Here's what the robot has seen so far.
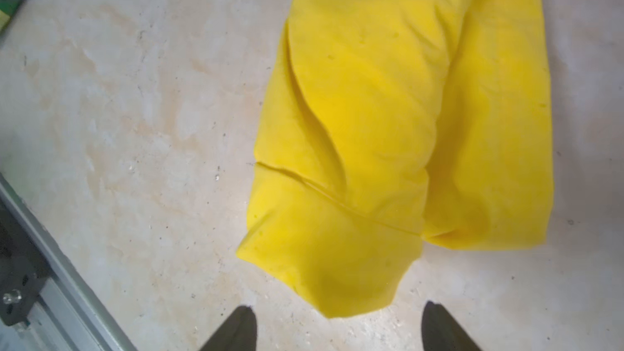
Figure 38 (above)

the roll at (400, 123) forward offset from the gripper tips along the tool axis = 5.0 centimeters.
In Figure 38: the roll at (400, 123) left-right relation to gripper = Right.
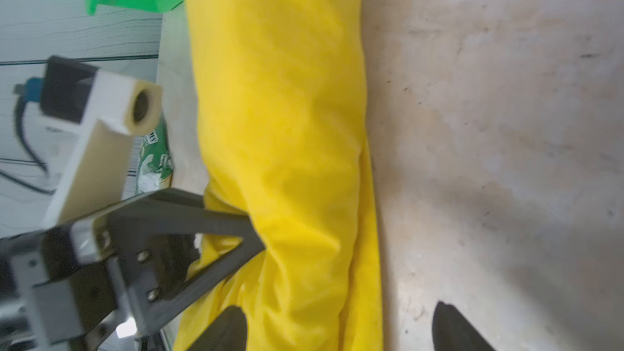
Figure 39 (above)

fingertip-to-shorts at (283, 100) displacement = Left: 2.9 centimeters / up: 5.1 centimeters / forward: 4.9 centimeters.
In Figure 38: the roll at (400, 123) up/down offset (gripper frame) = Up: 4.2 centimeters.
